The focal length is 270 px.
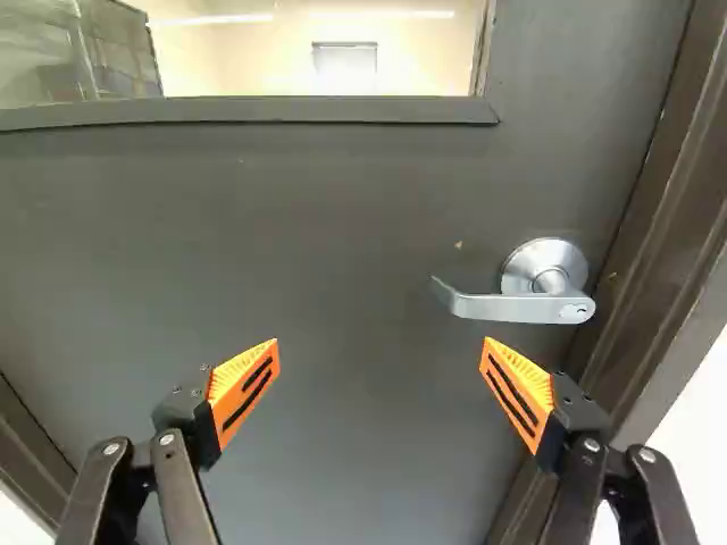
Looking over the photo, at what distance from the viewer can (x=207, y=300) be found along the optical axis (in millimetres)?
344

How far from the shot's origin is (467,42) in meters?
0.229

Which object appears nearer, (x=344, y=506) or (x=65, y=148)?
(x=65, y=148)

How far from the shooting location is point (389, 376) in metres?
0.374

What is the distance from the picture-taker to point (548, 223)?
27.2cm

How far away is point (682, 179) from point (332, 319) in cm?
35.3

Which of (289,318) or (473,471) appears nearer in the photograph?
(289,318)

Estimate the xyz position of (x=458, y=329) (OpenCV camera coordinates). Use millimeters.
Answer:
(105, 57, 334)

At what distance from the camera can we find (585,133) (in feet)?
0.776

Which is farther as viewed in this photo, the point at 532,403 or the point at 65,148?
the point at 65,148

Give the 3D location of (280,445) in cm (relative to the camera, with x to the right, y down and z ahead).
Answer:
(-15.8, 27.6, 45.8)

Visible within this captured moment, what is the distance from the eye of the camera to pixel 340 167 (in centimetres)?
26.6

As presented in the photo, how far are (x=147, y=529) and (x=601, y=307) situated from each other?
41.97 inches

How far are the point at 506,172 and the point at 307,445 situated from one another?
487mm

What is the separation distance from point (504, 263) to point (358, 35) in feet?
0.845

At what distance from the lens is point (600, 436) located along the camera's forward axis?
10.6 centimetres

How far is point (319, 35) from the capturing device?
0.239 metres

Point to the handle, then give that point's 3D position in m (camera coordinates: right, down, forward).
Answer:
[512,307], at (0.125, 0.021, 0.241)
